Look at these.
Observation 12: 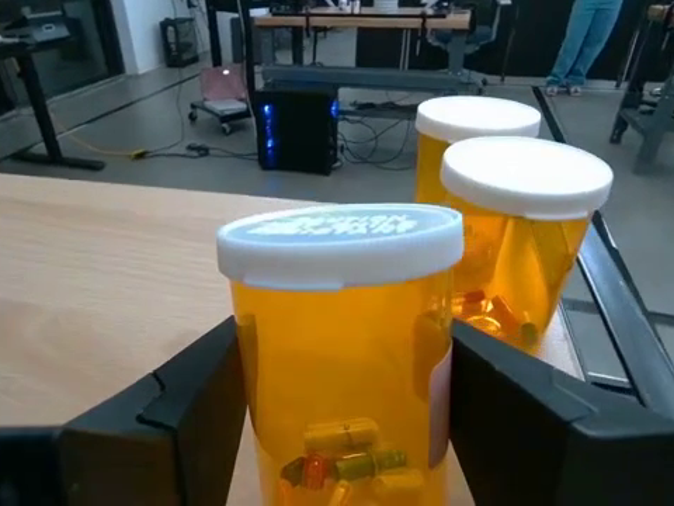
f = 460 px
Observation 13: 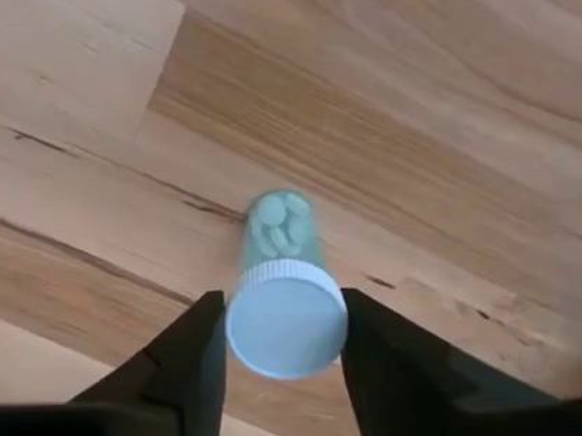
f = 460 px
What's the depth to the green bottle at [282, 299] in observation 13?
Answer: 9 centimeters
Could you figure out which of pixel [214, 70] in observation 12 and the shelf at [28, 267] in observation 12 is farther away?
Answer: pixel [214, 70] in observation 12
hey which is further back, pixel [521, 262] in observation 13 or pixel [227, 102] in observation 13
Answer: pixel [521, 262] in observation 13
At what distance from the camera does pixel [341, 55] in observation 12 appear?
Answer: 330 centimeters
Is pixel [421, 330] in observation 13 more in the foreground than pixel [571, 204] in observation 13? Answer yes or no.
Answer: yes
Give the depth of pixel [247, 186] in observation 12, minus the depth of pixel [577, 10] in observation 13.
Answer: 252 centimeters
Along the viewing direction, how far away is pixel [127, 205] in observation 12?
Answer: 25 centimeters
